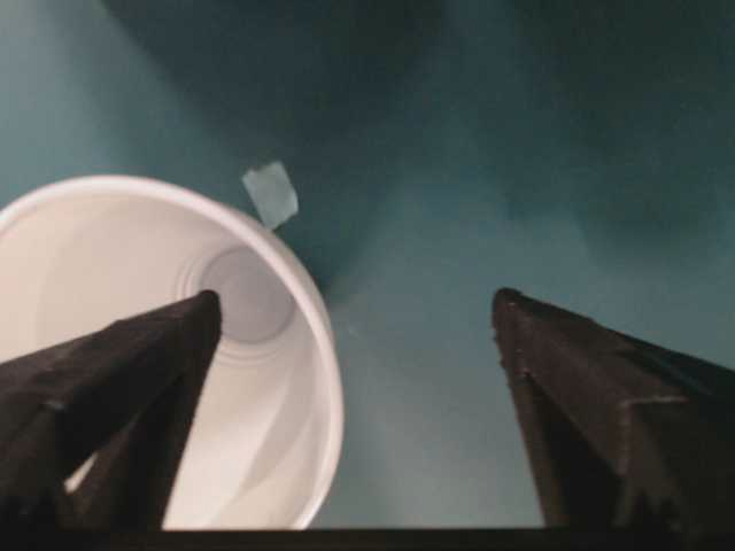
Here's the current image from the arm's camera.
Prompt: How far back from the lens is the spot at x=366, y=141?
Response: 193 millimeters

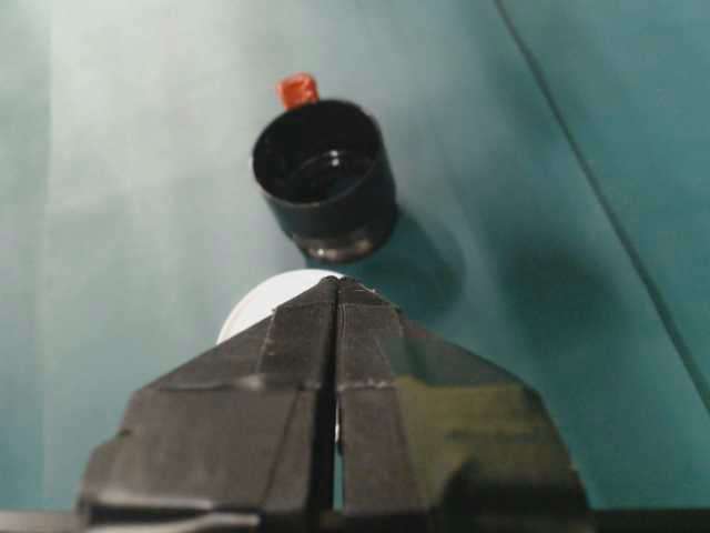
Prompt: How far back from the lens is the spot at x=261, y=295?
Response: 386 millimeters

